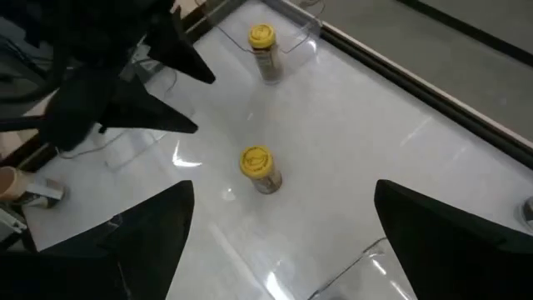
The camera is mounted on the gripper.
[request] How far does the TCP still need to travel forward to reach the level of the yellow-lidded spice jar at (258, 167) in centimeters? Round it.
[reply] 25
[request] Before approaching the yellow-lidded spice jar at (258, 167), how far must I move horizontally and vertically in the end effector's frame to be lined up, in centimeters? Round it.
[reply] 2 to the left / 10 down
